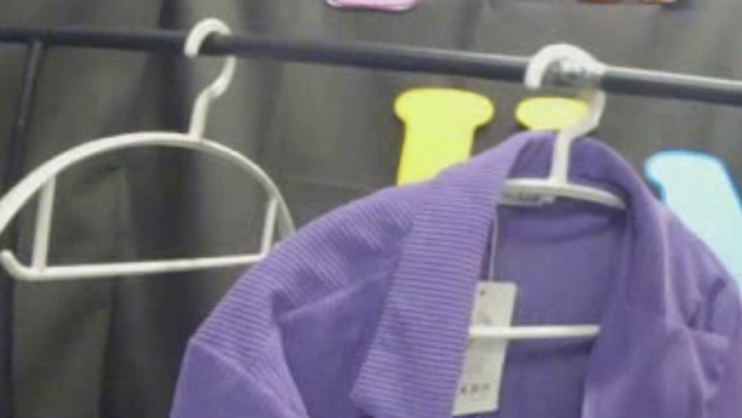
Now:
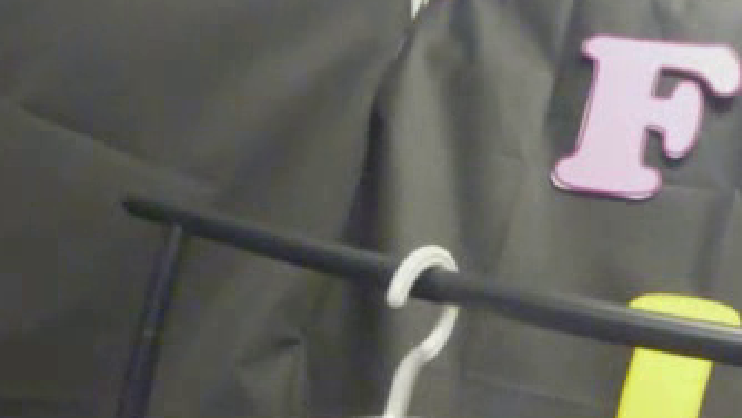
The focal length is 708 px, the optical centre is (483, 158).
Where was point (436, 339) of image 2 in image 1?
[222, 81]
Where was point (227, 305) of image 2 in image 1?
[65, 119]
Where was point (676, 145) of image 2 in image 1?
out of view
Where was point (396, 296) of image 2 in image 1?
[189, 52]
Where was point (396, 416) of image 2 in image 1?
[195, 136]
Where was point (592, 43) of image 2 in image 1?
out of view
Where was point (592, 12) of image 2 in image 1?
out of view
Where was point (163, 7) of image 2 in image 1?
out of view
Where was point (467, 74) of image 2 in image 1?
out of view
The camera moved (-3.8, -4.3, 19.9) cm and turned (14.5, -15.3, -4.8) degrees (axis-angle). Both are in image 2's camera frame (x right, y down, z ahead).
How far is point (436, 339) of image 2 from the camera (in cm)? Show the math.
Same point in image 1: (222, 81)
Lens distortion: too large to triangulate
Depth ≈ 34.3 cm
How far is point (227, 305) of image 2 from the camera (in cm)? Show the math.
Same point in image 1: (65, 119)
Lens distortion: too large to triangulate
Depth ≈ 94.1 cm
